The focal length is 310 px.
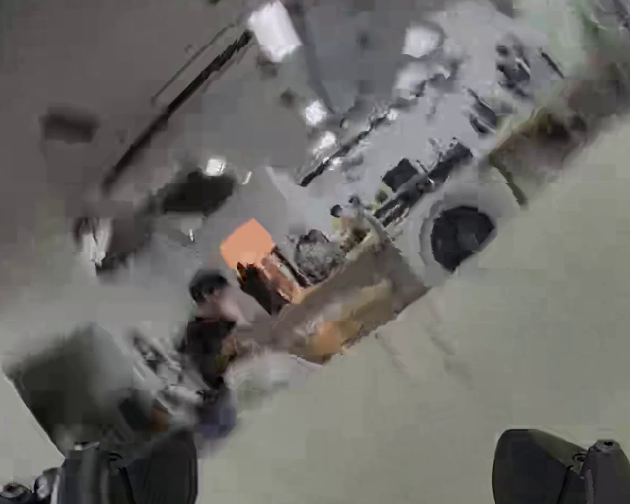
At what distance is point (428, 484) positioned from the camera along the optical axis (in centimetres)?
27.8

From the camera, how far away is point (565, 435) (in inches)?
8.05

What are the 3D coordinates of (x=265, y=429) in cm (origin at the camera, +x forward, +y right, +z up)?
(74.3, -14.5, -48.4)

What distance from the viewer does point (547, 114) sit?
121.6 centimetres

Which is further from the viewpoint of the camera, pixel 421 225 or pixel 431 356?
pixel 421 225

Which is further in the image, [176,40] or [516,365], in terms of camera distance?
[176,40]

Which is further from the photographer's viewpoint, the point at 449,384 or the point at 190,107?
the point at 190,107

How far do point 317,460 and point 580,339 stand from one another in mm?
476

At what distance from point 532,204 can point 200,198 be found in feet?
19.045

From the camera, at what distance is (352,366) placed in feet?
2.565

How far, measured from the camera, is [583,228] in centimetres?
46.8

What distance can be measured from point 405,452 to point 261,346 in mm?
1398

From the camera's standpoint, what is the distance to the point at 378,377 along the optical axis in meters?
0.624

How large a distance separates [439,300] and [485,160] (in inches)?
36.55

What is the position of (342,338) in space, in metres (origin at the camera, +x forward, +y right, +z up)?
(1.613, 0.145, -0.468)

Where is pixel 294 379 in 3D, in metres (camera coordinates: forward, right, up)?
(1.542, -0.119, -0.680)

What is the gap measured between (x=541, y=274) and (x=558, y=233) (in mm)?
149

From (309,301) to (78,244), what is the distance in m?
5.746

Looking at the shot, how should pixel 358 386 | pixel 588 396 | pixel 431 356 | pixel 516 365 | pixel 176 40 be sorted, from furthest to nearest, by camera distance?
pixel 176 40
pixel 358 386
pixel 431 356
pixel 516 365
pixel 588 396

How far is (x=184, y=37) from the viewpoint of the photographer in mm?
3769

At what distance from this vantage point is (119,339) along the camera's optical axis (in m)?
4.180

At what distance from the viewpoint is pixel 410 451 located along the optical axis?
35.3cm

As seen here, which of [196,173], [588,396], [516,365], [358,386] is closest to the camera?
[588,396]
